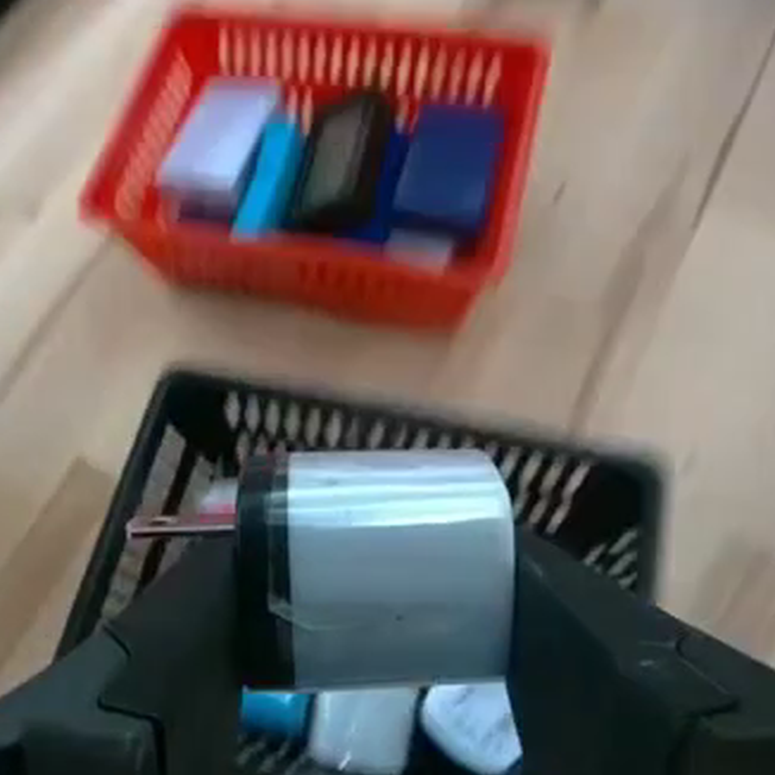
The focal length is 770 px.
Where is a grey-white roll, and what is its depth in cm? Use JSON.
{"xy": [372, 569], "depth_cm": 9.0}
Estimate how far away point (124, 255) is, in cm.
33.5
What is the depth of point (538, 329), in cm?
29.7
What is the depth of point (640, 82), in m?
0.342
